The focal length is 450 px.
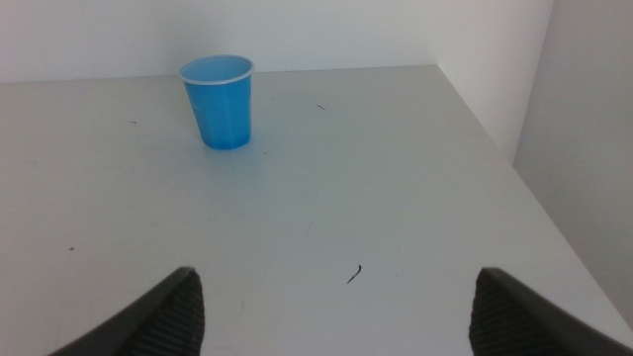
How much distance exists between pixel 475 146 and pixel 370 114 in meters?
0.123

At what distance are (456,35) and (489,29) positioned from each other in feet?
0.146

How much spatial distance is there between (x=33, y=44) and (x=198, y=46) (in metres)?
0.212

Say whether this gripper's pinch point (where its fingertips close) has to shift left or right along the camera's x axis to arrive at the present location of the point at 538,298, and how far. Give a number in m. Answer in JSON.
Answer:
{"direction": "right", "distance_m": 0.042}

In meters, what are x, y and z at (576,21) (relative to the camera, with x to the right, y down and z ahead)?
(0.319, -0.192, 0.552)

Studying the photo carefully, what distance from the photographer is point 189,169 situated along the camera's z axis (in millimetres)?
425

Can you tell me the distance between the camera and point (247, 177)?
41.2 centimetres

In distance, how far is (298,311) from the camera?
284 millimetres

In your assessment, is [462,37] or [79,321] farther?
[462,37]

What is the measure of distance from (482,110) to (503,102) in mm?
34

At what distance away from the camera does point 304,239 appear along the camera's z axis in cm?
34.1

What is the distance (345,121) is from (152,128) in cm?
21.3

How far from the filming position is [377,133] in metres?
0.477

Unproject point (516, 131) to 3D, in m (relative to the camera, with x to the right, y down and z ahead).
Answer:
(0.319, -0.073, 0.718)

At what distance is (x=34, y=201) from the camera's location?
15.09 inches

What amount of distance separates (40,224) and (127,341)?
1.104 ft

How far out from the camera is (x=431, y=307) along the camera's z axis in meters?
0.284

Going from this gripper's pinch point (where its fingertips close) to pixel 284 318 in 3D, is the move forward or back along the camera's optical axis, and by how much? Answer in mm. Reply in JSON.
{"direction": "forward", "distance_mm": 161}

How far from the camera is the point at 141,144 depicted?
464mm

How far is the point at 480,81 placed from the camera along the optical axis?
662 mm

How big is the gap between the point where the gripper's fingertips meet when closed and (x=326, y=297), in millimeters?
181

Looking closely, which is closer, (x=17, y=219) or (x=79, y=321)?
(x=79, y=321)

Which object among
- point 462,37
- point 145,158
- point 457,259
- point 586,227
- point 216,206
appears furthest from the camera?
point 462,37

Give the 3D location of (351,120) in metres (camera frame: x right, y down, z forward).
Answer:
(0.039, -0.064, 0.502)

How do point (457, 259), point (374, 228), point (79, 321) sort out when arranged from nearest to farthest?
1. point (79, 321)
2. point (457, 259)
3. point (374, 228)

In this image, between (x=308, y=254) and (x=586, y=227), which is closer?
(x=308, y=254)

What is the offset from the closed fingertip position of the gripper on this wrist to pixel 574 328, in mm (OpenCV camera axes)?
(42, -3, -34)
